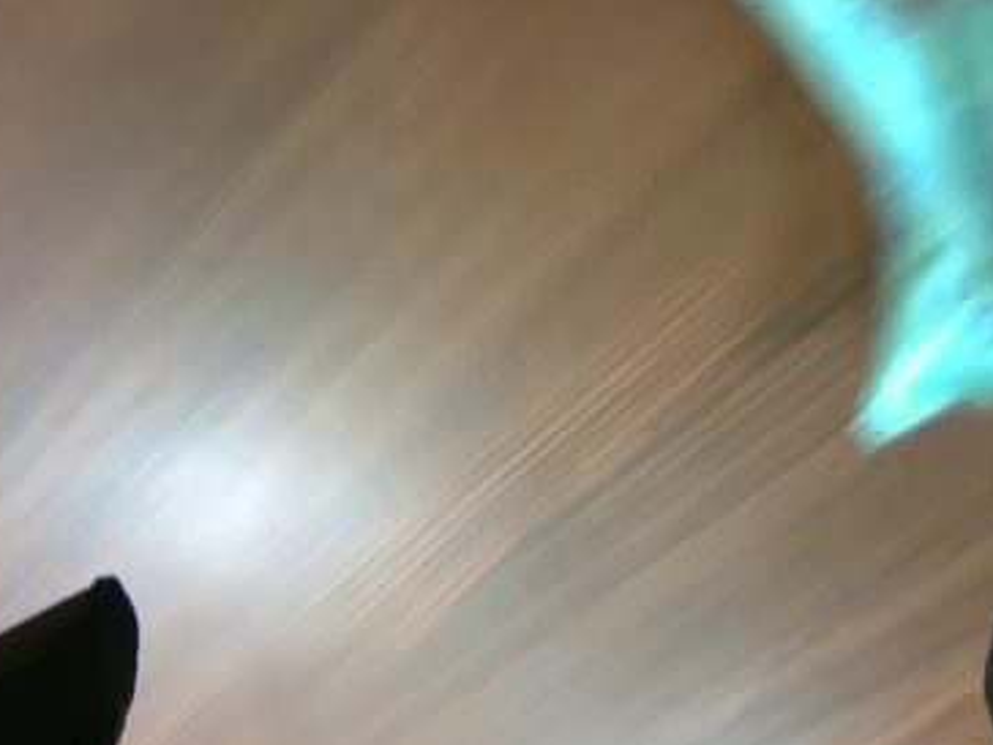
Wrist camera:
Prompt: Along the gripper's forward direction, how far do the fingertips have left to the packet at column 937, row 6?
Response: 13 centimeters

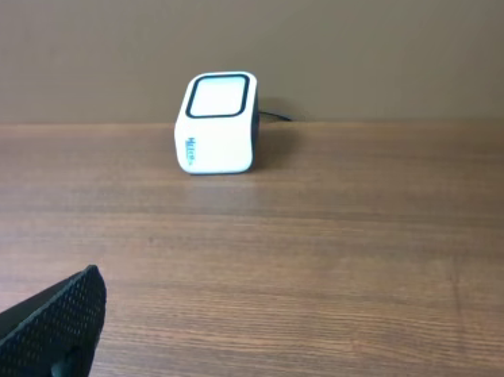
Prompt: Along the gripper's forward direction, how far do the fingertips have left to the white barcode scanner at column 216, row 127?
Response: 39 centimeters

